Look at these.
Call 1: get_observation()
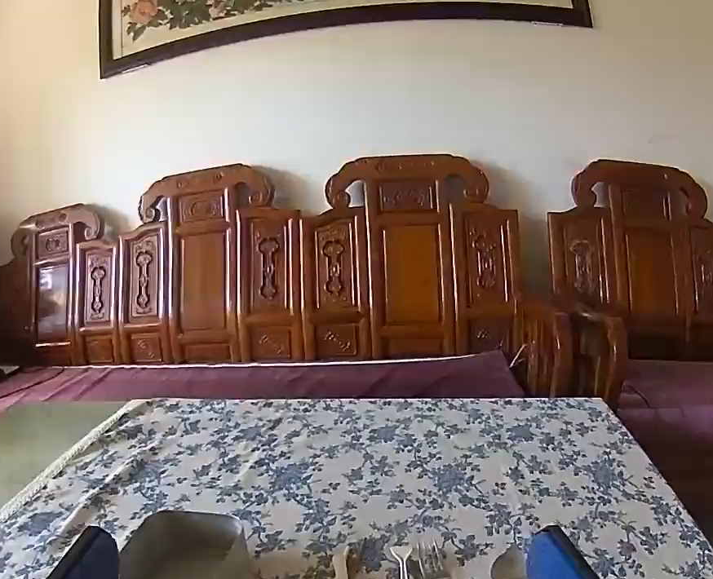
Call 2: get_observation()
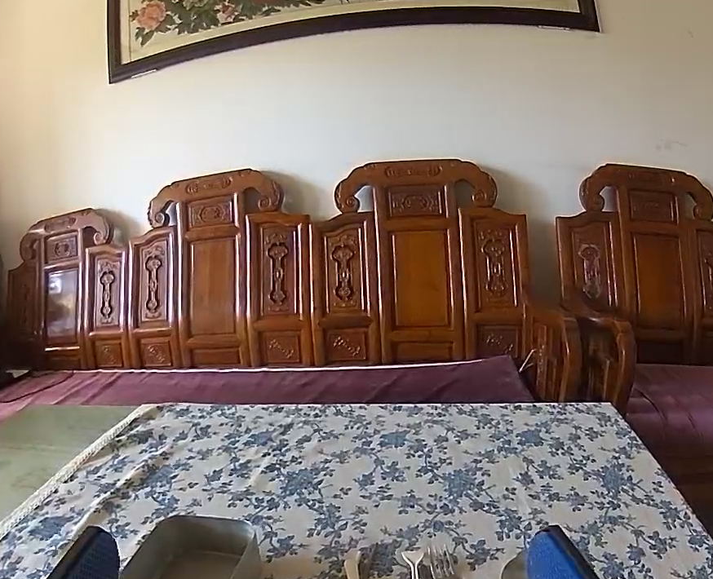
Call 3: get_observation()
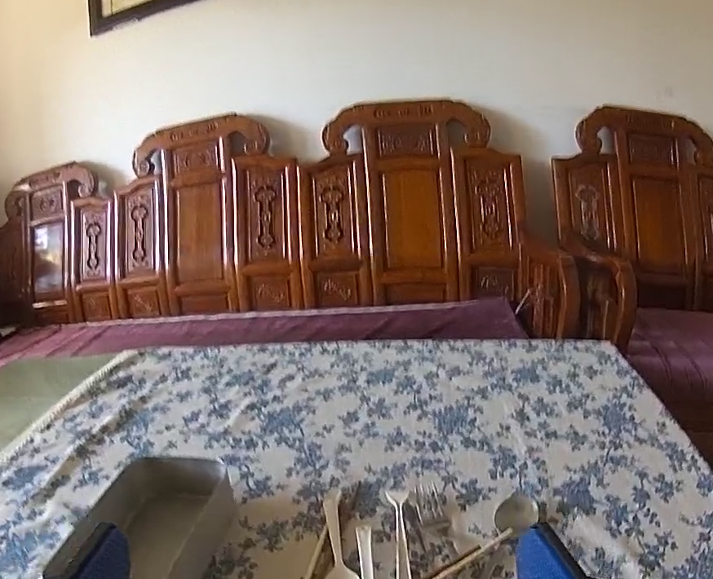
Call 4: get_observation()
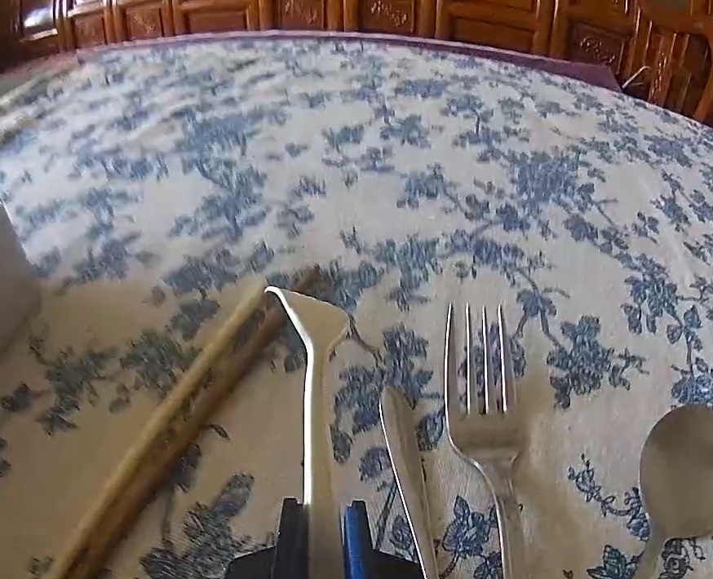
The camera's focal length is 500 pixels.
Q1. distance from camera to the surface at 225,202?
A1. ~0.27 m

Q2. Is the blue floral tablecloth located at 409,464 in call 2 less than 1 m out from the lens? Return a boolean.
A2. True

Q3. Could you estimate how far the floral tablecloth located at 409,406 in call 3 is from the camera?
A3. ~0.68 m

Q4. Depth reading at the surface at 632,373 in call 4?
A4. ~0.18 m

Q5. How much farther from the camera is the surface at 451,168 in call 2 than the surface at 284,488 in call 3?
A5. 1.06 m

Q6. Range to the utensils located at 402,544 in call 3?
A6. ~0.41 m

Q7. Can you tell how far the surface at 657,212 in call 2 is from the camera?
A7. ~1.46 m

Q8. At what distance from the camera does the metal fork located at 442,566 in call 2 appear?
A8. ~0.48 m

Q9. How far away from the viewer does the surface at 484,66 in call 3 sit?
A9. ~1.49 m

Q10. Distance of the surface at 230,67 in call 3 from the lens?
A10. ~1.60 m

